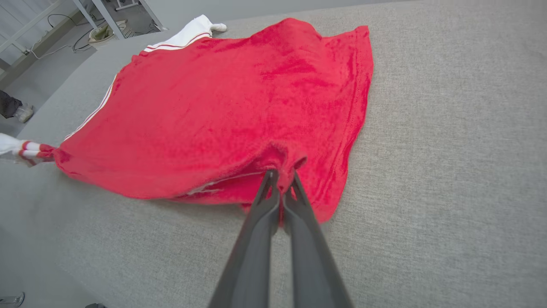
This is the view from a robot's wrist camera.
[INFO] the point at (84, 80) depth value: 46.3 centimeters
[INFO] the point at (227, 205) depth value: 20.9 centimeters
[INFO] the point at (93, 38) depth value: 128.7 centimeters
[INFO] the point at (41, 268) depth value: 26.0 centimeters
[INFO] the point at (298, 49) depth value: 25.4 centimeters
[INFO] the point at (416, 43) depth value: 24.5 centimeters
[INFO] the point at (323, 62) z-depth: 25.2 centimeters
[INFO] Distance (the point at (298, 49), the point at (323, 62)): 3.4 centimeters
